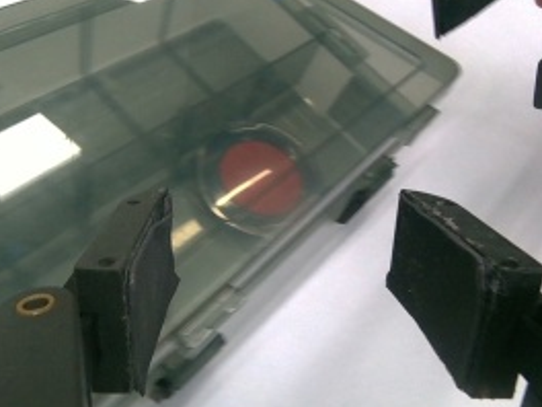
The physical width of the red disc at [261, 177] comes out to 4 centimetres.
